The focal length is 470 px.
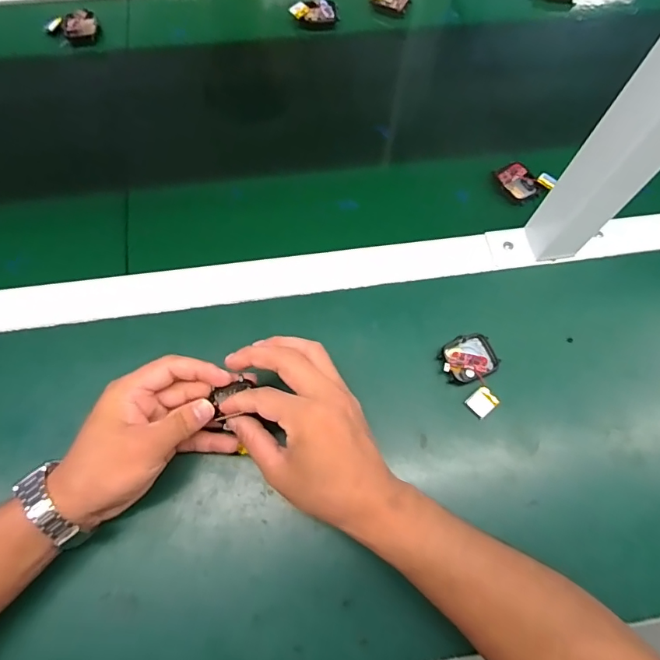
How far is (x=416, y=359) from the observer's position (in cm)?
40.9

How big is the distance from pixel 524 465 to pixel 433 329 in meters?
0.133

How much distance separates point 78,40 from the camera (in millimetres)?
541

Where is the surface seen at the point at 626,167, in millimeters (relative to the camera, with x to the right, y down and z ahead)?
(208, -114, 329)

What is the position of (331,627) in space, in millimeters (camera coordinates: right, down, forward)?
(1, 213, 336)

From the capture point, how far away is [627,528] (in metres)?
0.364

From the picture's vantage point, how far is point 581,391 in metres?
0.397

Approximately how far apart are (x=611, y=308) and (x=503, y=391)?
0.476 ft

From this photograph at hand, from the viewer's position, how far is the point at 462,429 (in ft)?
1.271

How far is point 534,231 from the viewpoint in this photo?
444 millimetres

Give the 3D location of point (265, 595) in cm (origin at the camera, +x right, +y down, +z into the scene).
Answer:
(-4.6, 19.1, 33.8)

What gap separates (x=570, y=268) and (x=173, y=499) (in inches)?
16.03

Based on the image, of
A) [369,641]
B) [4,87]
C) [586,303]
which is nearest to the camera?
[369,641]

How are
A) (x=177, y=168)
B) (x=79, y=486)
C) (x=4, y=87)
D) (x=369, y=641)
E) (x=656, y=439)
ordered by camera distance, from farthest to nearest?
1. (x=177, y=168)
2. (x=4, y=87)
3. (x=656, y=439)
4. (x=369, y=641)
5. (x=79, y=486)

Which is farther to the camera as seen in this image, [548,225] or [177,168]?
[177,168]

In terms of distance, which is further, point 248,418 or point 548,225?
point 548,225

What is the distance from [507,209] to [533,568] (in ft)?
1.081

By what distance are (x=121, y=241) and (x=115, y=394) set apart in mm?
187

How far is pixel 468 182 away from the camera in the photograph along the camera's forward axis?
19.34 inches

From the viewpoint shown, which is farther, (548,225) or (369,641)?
(548,225)

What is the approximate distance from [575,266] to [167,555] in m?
0.432

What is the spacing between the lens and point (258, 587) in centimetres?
33.9

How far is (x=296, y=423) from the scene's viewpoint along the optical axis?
11.71 inches
